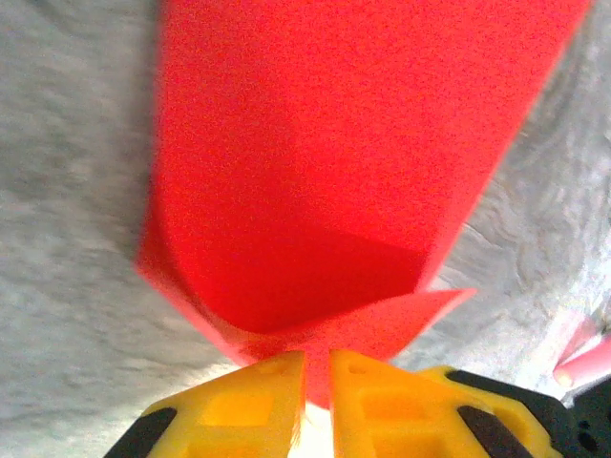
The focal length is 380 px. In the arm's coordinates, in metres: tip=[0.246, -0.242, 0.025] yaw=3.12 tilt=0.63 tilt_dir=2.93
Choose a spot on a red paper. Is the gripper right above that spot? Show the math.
Red paper: pixel (336, 134)
Spot straight below the gripper: (286, 337)
Offset right in the image ≈ 0.011 m
Offset up in the image ≈ 0.056 m
Image right, in the arm's axes = (cos(yaw), sin(yaw)) = (cos(3.12), sin(3.12)) = (-1.000, 0.022)
Image up, in the arm's axes = (-sin(yaw), cos(yaw)) = (-0.022, -1.000)
Move = offset right × image right + offset up × image up = 0.011 × (-1.000, 0.022) + 0.056 × (-0.022, -1.000) = (-0.012, -0.056) m
Target = tip + move = (0.246, -0.242) + (-0.012, -0.056) = (0.234, -0.298) m
Distance to move = √((-0.012)² + (-0.056)²) = 0.057 m
Lined up (within 0.02 m)? 0.057 ≥ 0.02, so no
